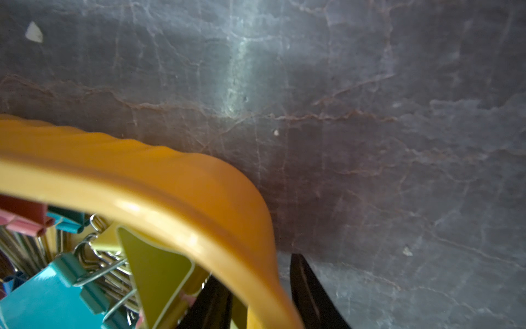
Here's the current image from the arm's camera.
Query: How far is the blue clip at 70,220 from the end of the gripper fingers? A rough figure will do.
Result: Distance from the fingertips to the blue clip at 70,220: 106 millimetres.
